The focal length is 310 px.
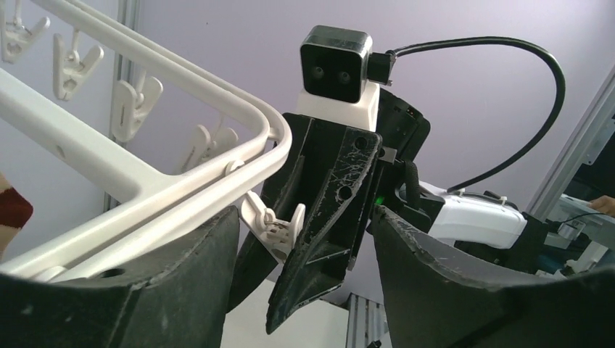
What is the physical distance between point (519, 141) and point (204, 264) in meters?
0.773

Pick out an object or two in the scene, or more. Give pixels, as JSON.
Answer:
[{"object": "brown sock", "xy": [10, 210]}]

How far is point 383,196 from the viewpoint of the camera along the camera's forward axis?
0.308 meters

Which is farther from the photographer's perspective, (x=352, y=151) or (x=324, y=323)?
(x=324, y=323)

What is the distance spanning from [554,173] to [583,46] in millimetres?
259

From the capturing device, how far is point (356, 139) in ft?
0.659

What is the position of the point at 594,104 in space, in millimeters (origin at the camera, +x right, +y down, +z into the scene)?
(585, -147, 633)

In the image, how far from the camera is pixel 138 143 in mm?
825

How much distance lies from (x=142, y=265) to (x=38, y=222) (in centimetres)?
82.0

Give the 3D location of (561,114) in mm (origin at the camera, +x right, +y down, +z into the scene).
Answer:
(534, -128, 652)

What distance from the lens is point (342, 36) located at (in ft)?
0.659

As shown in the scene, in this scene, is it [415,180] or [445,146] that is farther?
[445,146]

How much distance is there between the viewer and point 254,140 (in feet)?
0.509

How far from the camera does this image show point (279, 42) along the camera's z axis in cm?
69.8

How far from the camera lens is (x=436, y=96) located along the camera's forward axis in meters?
0.681

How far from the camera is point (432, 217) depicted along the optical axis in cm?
33.4

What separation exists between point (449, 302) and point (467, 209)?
0.338 metres

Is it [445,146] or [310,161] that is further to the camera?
[445,146]
